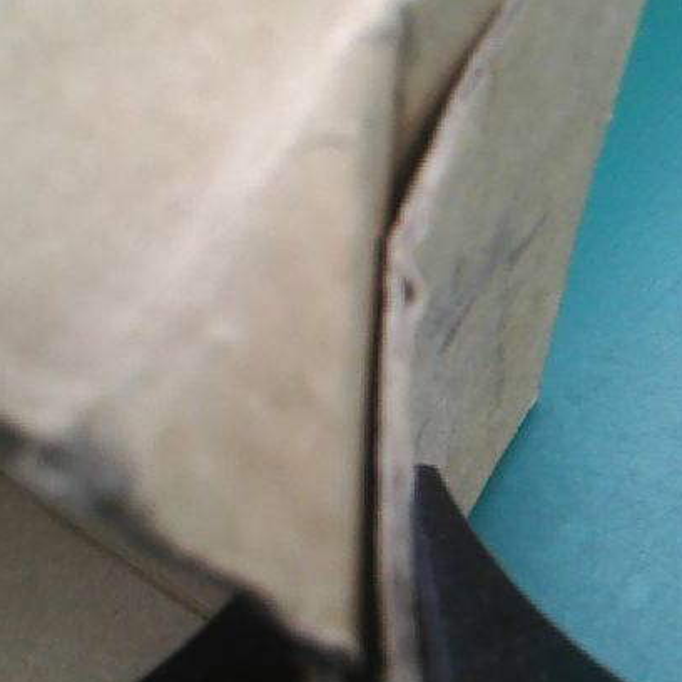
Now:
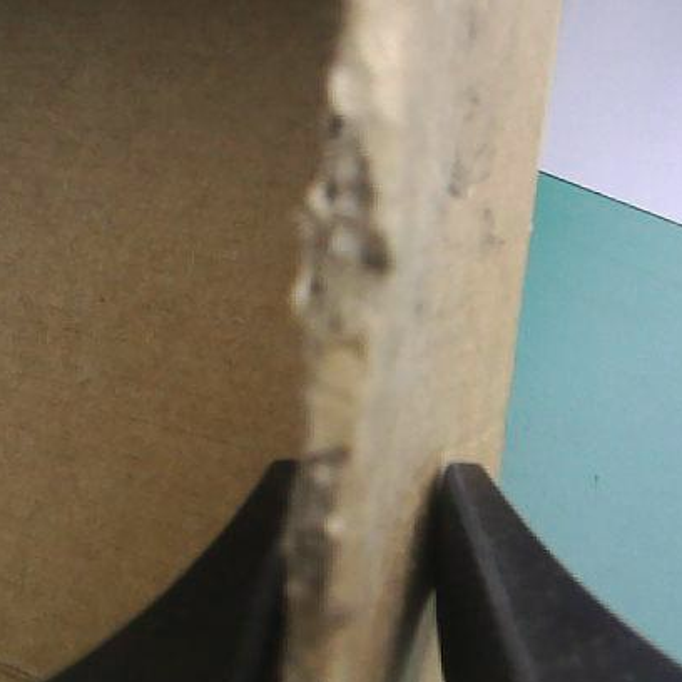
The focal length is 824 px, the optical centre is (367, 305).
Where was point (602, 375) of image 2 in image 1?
out of view
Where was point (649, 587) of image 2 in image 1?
out of view
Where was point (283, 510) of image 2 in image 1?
on the gripper
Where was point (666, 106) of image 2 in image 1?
out of view
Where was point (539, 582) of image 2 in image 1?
on the gripper
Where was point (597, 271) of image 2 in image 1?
out of view
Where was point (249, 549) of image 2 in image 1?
on the gripper
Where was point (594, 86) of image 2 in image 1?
out of view
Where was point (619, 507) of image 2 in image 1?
out of view
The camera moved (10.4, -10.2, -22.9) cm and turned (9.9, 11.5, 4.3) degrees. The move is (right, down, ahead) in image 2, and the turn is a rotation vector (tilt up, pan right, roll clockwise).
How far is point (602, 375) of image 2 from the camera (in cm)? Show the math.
Same point in image 1: out of view, so can't triangulate
Estimated depth ≈ 54.8 cm
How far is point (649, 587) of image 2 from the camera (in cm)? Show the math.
Same point in image 1: out of view, so can't triangulate
Estimated depth ≈ 46.9 cm
